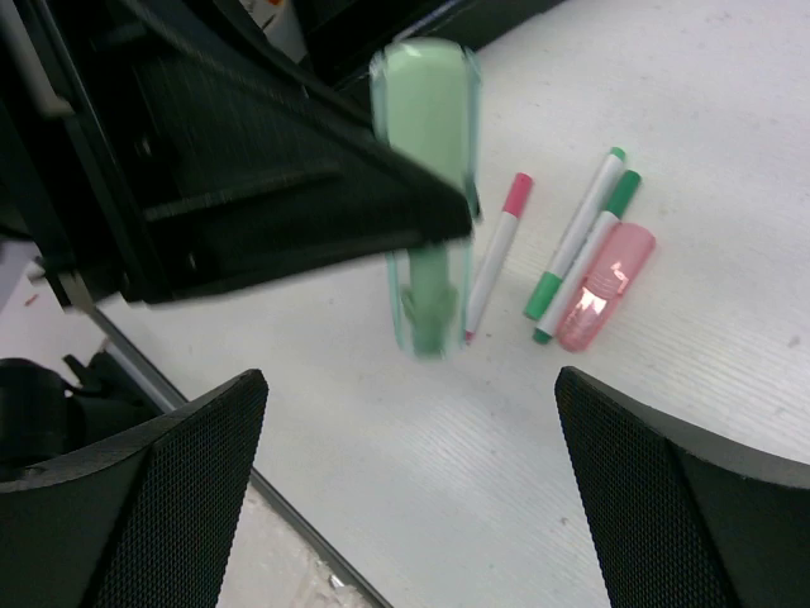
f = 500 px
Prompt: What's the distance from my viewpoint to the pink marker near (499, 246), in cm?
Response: 34.0 cm

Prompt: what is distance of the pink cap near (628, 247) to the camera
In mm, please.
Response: 299 mm

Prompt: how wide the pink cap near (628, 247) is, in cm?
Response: 2.6 cm

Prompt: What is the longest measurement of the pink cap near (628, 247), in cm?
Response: 8.6 cm

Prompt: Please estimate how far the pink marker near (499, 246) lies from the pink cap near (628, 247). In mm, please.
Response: 82 mm

